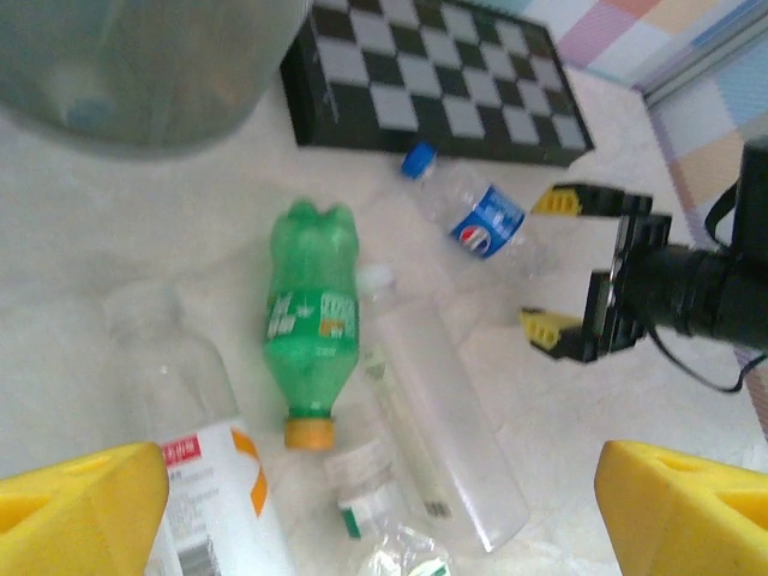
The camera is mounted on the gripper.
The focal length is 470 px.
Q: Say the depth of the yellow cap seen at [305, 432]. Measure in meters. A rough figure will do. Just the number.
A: 0.28
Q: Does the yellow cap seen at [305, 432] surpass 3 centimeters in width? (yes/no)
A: no
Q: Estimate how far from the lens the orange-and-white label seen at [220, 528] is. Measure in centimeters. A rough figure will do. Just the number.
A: 22
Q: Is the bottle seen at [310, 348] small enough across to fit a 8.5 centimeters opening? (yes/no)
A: yes
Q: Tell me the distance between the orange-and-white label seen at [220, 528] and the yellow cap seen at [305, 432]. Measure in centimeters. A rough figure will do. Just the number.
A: 7
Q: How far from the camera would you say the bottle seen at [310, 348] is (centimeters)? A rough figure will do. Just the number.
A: 28
